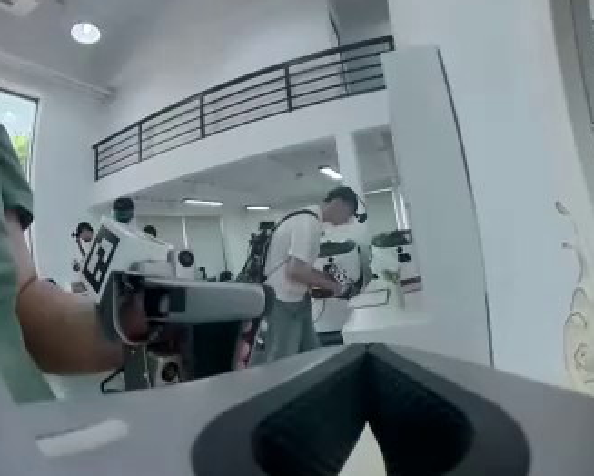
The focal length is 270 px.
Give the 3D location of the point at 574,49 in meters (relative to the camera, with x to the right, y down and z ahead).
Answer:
(0.297, -0.210, 0.161)

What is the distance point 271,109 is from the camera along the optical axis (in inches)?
137.59

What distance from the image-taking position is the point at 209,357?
242mm

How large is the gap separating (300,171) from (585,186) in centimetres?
416.5

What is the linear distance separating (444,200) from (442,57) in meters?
0.582

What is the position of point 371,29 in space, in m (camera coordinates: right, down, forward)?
(0.871, -2.819, 3.014)

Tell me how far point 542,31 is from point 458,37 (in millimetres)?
514

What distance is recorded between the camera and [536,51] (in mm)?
221

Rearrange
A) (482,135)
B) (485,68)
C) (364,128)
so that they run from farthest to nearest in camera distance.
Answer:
(364,128)
(482,135)
(485,68)

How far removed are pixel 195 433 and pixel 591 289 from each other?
41.9 centimetres

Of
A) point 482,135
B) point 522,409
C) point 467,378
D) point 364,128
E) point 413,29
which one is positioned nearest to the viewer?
point 522,409

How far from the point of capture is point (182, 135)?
414.7 cm

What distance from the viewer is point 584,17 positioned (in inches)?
5.29

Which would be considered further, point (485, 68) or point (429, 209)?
point (429, 209)

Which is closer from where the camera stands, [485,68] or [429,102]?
[485,68]

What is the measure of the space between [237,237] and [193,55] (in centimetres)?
351.7

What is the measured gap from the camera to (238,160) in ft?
12.186

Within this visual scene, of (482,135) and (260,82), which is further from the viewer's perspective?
(260,82)

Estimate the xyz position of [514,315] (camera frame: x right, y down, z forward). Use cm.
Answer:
(55.5, 22.3, 56.8)

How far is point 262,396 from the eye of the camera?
3.07 inches

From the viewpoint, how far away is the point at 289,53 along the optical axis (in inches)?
132.50

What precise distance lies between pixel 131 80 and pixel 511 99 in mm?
6266

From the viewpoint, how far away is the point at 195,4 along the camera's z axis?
375.7cm
